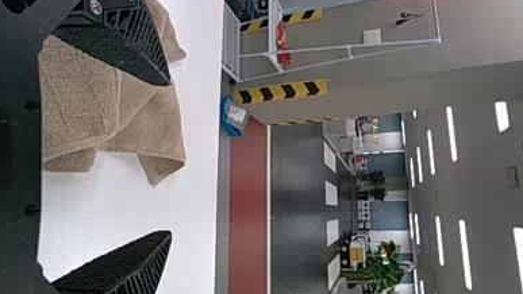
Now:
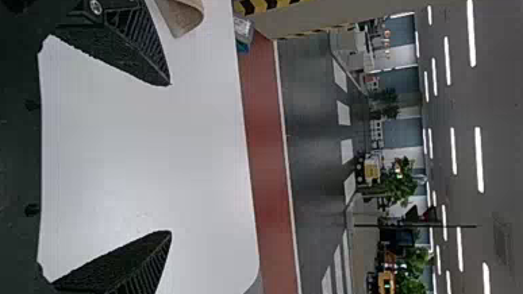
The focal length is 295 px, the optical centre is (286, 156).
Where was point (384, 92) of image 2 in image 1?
[372, 173]
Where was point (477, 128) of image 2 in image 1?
[462, 221]
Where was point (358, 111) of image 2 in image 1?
[346, 190]
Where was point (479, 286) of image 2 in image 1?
out of view
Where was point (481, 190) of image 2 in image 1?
[470, 288]
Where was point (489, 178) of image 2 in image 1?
[478, 275]
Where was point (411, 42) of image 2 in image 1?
[398, 130]
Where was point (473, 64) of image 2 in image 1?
[455, 159]
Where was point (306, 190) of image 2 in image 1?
[286, 275]
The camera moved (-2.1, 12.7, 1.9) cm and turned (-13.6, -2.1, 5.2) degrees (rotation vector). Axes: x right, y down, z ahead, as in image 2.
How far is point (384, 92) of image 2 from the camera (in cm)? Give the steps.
Same point in image 1: (372, 173)
Lens distortion: small
Without the rotation = (372, 173) rotated by (13.6, 2.1, -5.2) degrees = (384, 94)
Shift in y = 94 - 92 = 2 px, too small to triangulate
Depth ≈ 1118.0 cm
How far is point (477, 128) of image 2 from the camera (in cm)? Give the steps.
Same point in image 1: (462, 221)
Lens distortion: small
Without the rotation = (462, 221) rotated by (13.6, 2.1, -5.2) degrees = (476, 134)
Shift in y = 134 - 128 = 6 px, too small to triangulate
Depth ≈ 561.7 cm
